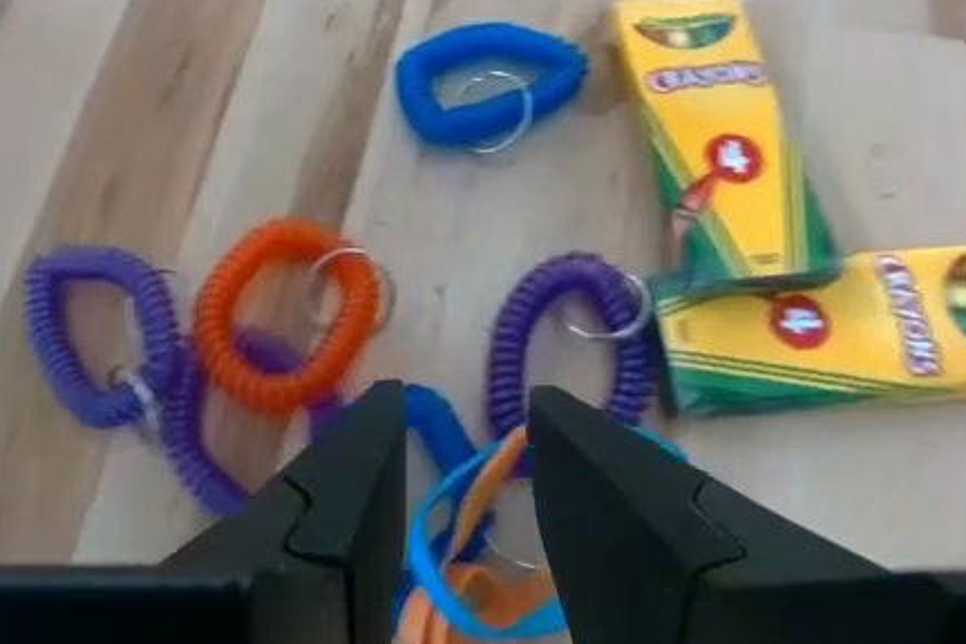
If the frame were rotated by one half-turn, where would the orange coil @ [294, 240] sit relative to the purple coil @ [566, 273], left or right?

Right

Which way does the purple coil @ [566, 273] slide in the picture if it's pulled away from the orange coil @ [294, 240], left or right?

Right

